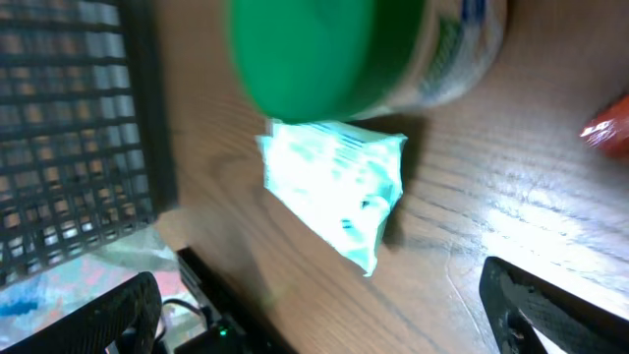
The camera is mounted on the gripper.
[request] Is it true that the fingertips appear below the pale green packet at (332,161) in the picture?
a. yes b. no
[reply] a
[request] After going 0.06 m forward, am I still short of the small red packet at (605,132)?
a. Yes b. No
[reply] b
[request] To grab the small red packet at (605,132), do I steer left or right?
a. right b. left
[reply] a
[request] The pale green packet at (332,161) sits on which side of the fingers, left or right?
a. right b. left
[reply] a
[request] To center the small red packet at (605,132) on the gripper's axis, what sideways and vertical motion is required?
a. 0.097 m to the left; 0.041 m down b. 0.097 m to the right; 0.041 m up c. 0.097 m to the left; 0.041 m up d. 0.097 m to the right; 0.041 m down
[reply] b
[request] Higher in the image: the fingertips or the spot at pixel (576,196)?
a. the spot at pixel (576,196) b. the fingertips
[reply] a
